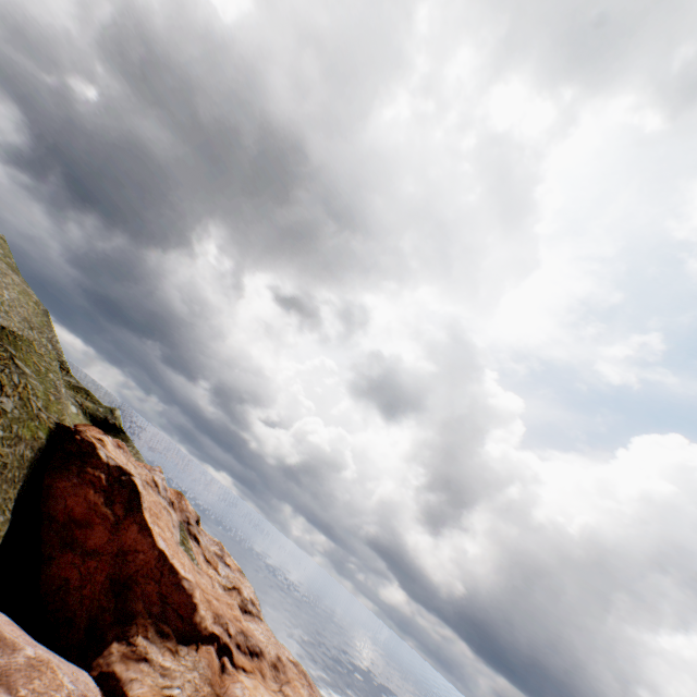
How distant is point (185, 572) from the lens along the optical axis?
111 ft

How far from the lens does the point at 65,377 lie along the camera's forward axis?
58688mm

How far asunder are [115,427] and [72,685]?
139 ft

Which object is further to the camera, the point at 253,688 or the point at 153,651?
the point at 253,688

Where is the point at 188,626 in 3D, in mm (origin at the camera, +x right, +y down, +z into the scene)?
(-14936, 26049, 32625)

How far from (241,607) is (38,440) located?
33674mm

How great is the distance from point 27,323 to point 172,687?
58.6m

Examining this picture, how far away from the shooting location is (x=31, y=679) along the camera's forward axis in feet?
56.1

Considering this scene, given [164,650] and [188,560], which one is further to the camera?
[188,560]

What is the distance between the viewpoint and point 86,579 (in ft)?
92.7

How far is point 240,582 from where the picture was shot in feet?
168

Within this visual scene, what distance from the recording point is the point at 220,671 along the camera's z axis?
32.8m

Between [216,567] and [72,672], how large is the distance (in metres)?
28.0

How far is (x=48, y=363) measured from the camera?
38219mm

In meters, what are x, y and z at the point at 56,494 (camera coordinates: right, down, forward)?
(-26.05, 13.05, 31.05)

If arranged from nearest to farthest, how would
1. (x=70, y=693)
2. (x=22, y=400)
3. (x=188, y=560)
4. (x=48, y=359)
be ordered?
(x=70, y=693)
(x=22, y=400)
(x=48, y=359)
(x=188, y=560)

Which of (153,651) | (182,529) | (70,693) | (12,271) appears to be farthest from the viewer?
(12,271)

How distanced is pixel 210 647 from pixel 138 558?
37.0 feet

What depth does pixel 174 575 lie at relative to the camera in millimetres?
32844

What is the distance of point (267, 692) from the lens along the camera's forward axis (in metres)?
35.3

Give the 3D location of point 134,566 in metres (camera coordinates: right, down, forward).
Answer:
(-18.99, 19.37, 30.92)

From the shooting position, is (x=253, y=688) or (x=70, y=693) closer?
(x=70, y=693)

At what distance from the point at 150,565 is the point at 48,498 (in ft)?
35.3
